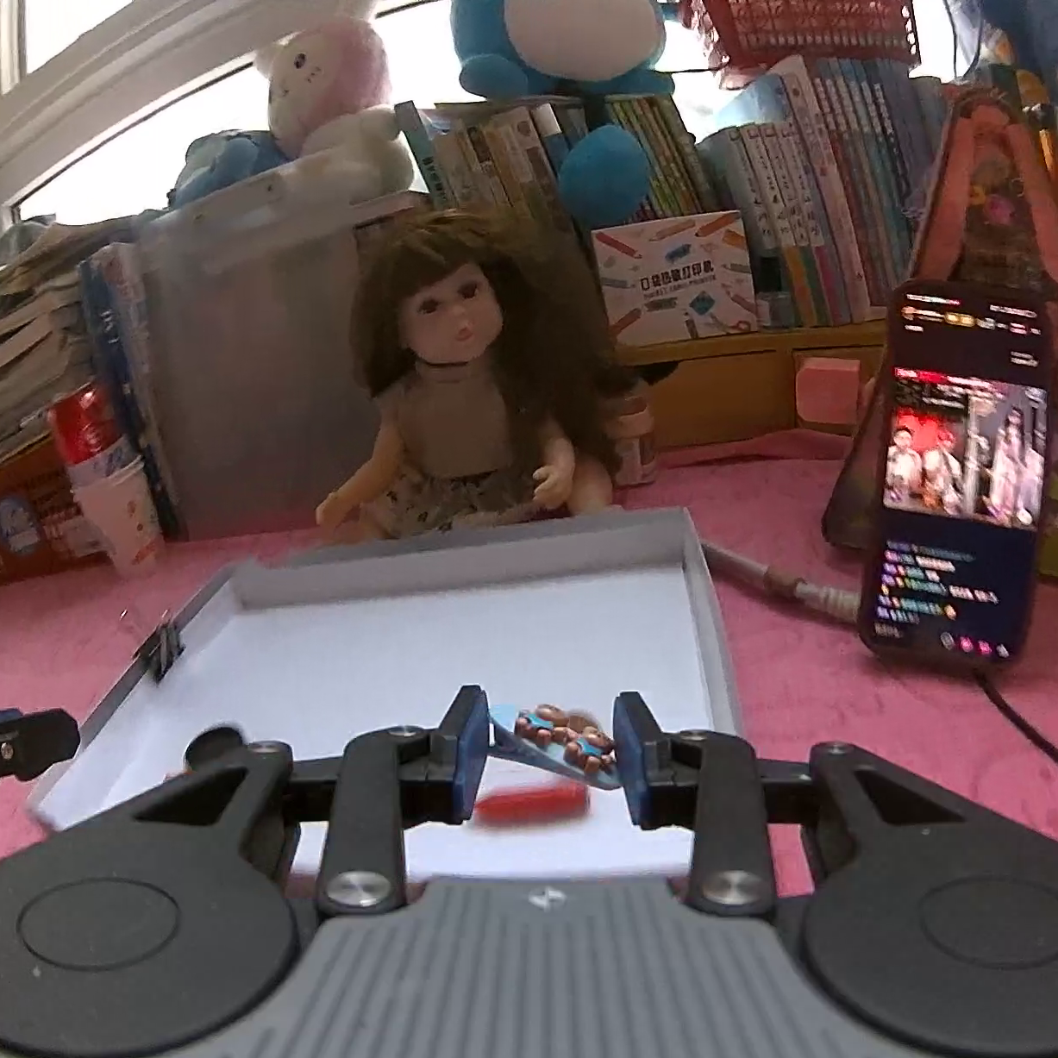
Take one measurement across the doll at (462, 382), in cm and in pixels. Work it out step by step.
Actual size ≈ 16.8 cm
Opposite edges: (359, 367), (600, 404)
Apparent size = sqrt((600 - 359)^2 + (404 - 367)^2) = 244 px
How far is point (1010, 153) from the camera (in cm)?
19.0
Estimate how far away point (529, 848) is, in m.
0.209
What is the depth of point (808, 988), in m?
0.041
